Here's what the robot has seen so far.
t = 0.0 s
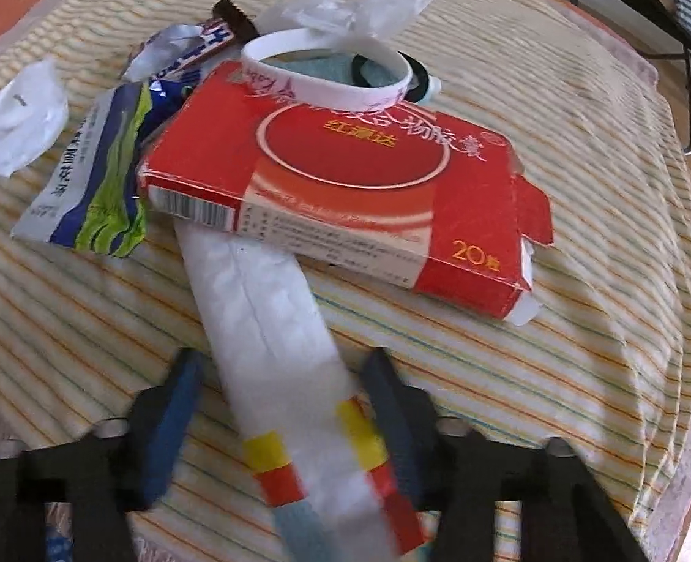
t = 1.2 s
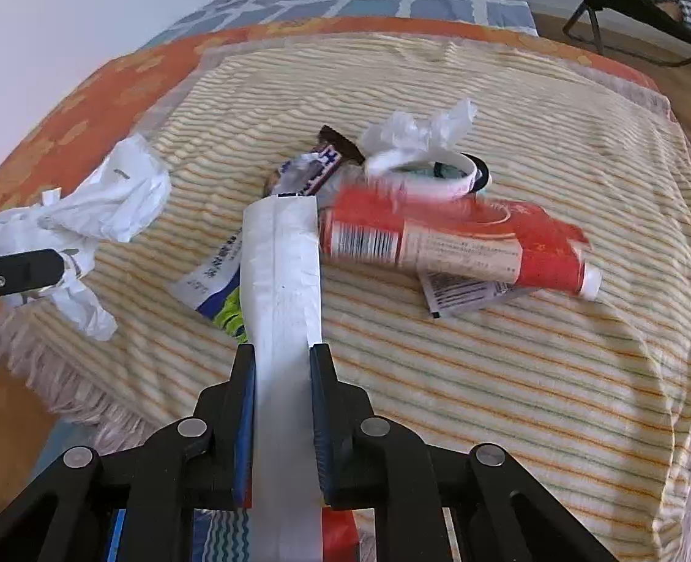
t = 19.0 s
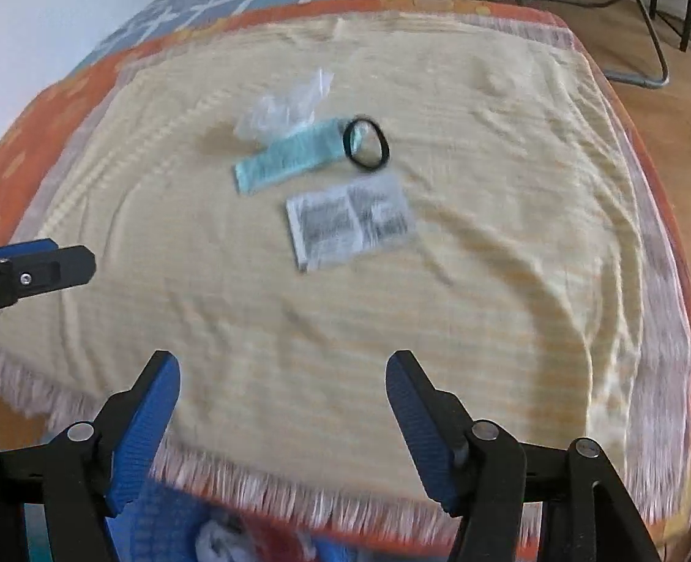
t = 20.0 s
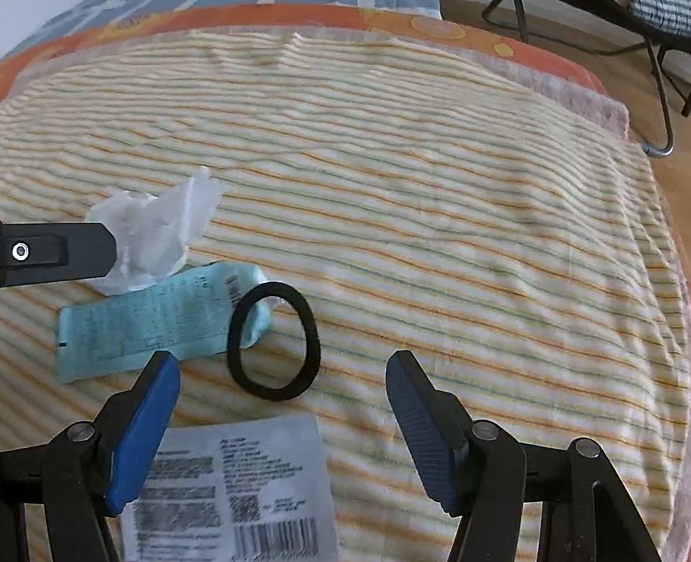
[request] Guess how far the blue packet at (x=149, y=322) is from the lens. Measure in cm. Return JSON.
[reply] {"answer_cm": 13.4}
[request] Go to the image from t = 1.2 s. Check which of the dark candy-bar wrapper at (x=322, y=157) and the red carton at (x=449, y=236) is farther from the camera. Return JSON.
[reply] {"answer": "dark candy-bar wrapper"}
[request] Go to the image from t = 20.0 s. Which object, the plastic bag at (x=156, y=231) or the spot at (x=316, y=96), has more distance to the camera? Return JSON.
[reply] {"answer": "spot at (x=316, y=96)"}
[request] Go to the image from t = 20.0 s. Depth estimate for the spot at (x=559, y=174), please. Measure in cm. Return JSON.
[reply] {"answer_cm": 19.4}
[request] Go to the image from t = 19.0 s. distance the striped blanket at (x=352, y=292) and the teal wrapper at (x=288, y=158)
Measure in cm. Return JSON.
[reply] {"answer_cm": 12.1}
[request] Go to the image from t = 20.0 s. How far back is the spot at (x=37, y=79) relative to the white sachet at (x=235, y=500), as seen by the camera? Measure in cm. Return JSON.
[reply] {"answer_cm": 14.9}
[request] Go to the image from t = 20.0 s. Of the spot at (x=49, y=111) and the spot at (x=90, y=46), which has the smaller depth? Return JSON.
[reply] {"answer": "spot at (x=49, y=111)"}
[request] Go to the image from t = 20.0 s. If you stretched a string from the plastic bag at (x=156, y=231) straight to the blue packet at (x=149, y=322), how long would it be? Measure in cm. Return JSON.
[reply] {"answer_cm": 4.6}
